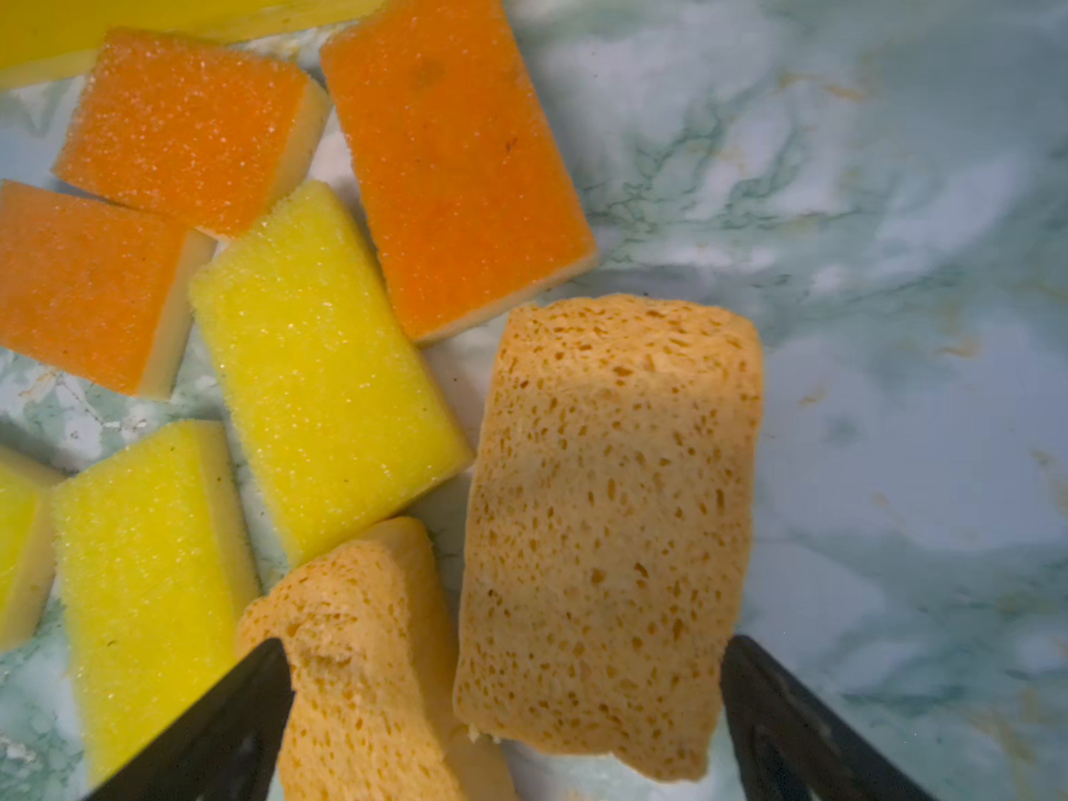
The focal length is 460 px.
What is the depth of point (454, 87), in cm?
15.8
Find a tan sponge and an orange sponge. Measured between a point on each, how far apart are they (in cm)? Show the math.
Tan sponge: at (606, 557), depth: about 11.4 cm
Orange sponge: at (196, 129), depth: about 19.1 cm
Difference in the image plane: about 20.7 cm
Depth difference = 19.1 - 11.4 = 7.7 cm
Distance = sqrt(difference in the image plane^2 + depth difference^2) = sqrt(20.7^2 + 7.7^2) = 22.1 cm
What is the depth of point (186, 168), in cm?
19.0
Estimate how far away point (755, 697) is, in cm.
7.9
